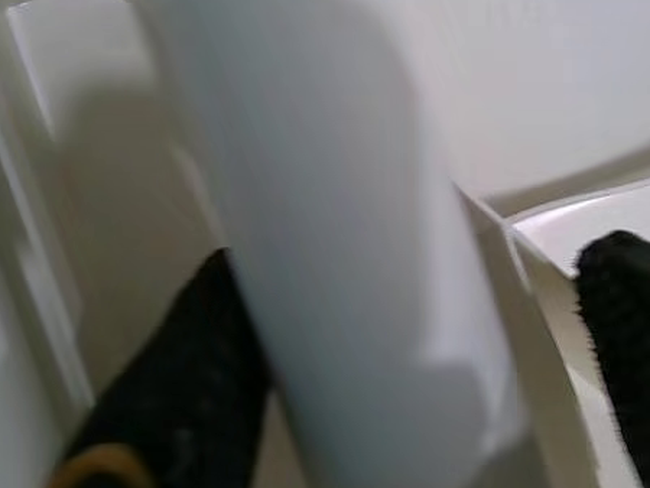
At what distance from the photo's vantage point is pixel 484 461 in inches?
2.83

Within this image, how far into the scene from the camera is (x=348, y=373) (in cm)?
7.3

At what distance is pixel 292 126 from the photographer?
0.238ft

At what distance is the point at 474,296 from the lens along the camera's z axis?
0.245ft

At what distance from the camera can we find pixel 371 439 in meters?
0.072

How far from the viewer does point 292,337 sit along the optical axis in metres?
0.075

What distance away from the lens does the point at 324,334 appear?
73 mm

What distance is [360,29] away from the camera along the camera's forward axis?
74mm

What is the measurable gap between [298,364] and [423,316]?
1.7cm

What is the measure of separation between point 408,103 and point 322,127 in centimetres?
1.2

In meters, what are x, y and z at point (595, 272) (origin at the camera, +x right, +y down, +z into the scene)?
(0.044, 0.005, 0.090)

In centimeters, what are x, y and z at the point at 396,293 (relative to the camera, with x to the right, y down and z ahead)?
(0.9, 0.6, 7.1)

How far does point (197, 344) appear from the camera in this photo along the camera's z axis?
0.238 feet

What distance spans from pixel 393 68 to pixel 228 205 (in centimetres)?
2.8

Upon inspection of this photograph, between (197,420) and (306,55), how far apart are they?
0.045 meters

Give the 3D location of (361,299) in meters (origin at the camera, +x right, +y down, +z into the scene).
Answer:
(0.005, 0.007, 0.072)

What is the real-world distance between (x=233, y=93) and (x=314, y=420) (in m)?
0.043

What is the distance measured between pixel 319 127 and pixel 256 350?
0.031 metres
